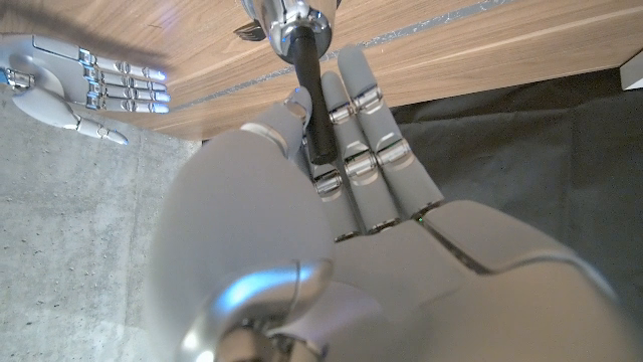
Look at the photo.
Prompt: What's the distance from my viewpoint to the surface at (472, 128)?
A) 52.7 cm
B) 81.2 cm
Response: A

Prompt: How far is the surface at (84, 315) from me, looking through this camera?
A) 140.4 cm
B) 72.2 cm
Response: B

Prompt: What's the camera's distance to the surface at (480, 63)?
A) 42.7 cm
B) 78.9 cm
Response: A

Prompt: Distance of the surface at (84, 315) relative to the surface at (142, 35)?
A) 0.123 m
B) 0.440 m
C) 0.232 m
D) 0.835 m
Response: D

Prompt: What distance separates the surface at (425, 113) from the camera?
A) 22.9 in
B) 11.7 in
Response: A

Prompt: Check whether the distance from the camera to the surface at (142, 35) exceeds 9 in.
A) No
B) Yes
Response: B

